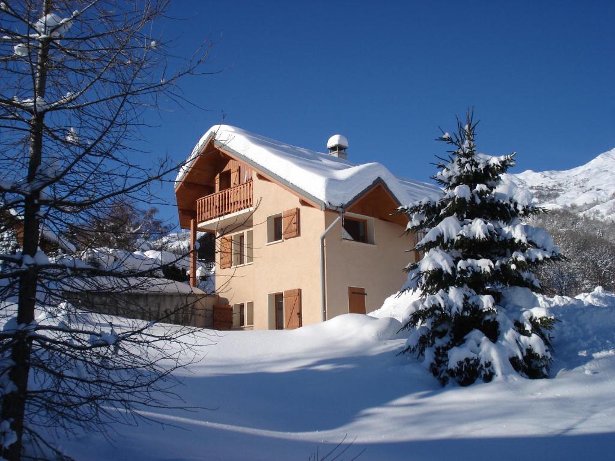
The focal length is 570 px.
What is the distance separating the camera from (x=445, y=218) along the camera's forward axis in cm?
930

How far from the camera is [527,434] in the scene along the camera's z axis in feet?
20.7

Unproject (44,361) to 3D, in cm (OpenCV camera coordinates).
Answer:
(-183, 91, 393)

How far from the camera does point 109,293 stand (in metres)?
3.95

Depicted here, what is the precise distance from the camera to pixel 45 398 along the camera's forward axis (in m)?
3.57

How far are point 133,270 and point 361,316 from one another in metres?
8.23

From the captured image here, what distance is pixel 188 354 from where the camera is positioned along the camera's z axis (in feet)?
33.5

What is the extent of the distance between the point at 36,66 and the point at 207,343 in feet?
24.4

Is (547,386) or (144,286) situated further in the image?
(547,386)

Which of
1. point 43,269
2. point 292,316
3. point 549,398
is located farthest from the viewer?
point 292,316

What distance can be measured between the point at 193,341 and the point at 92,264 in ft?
23.3

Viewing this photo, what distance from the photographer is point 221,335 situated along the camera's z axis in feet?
36.2

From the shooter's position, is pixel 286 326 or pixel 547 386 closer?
pixel 547 386

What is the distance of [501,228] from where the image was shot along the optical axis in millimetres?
9211

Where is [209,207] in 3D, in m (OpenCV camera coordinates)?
(-3.60, -0.83, 20.89)

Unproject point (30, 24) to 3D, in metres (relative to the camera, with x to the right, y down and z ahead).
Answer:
(-1.94, -1.45, 3.97)

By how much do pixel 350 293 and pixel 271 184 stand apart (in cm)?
456

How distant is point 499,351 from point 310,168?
979 cm

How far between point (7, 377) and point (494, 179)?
8.18m

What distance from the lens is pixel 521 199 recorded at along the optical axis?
926cm

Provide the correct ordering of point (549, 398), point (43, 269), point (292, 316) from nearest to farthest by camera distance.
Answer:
1. point (43, 269)
2. point (549, 398)
3. point (292, 316)

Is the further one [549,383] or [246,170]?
[246,170]

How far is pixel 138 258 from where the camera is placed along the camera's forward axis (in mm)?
3912
